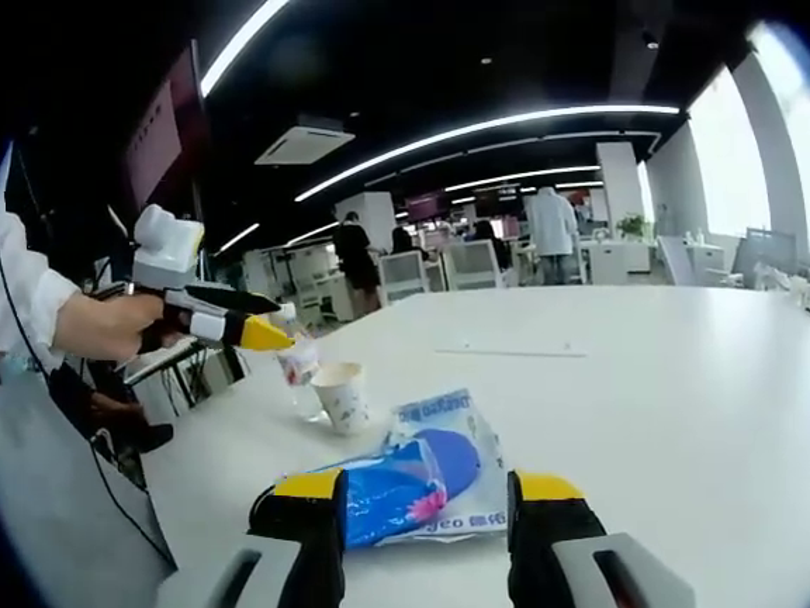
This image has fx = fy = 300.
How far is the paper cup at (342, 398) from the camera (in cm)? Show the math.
True size ~ 5.7 cm
Edge pixels: (320, 402), (365, 394)
Apparent size = sqrt((365 - 320)**2 + (402 - 394)**2) = 46 px
Depth = focal length * true size / apparent size = 300 * 5.7 / 46 = 37.2 cm
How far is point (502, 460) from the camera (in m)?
0.257
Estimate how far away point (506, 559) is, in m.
0.172
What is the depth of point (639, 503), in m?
0.174
